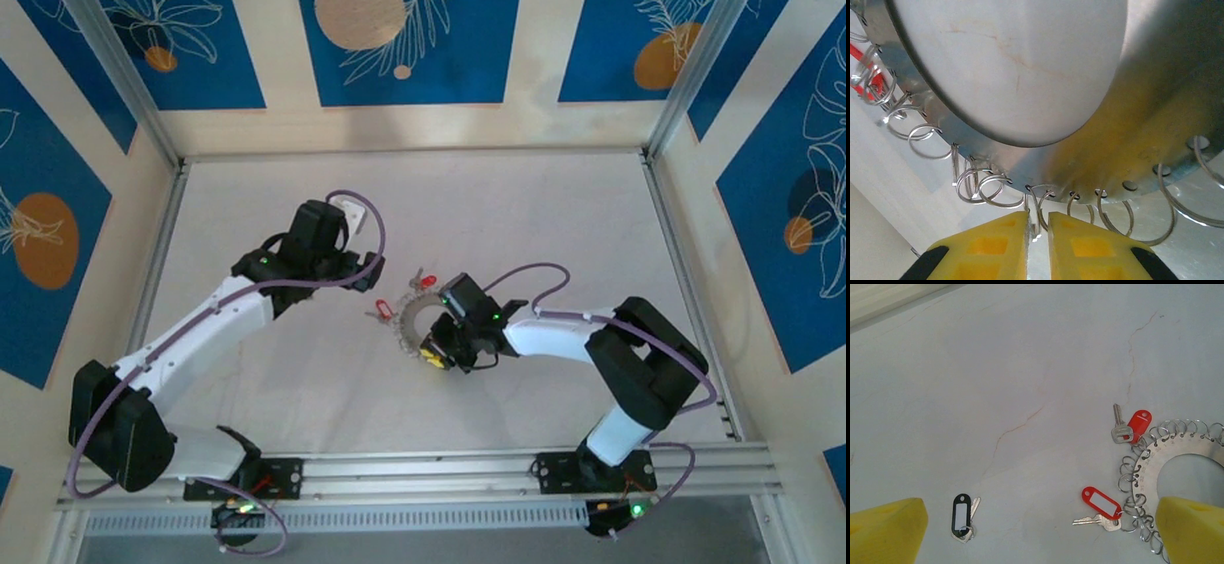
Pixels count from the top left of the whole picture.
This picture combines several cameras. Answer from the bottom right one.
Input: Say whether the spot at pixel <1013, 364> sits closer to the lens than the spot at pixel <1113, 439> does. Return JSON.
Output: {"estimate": false}
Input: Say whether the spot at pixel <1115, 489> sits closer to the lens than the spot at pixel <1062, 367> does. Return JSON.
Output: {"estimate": true}
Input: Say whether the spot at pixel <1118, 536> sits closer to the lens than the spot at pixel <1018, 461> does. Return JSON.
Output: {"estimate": true}
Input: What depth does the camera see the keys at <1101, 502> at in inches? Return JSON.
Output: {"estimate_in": 10.4}
